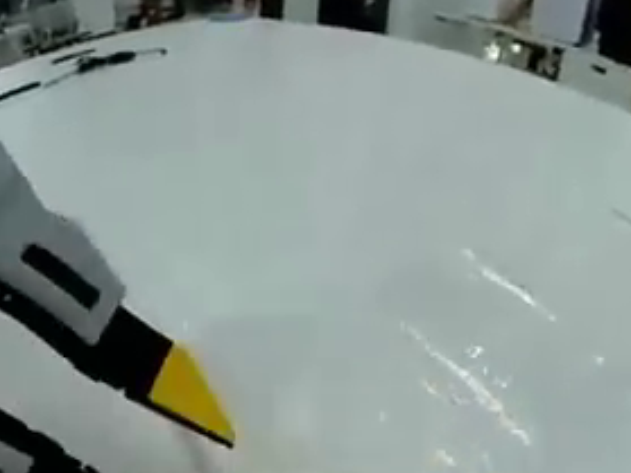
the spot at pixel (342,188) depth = 41 cm
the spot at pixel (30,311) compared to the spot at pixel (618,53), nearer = the spot at pixel (30,311)
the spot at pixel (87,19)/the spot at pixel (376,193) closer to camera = the spot at pixel (376,193)
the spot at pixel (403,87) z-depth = 75 cm
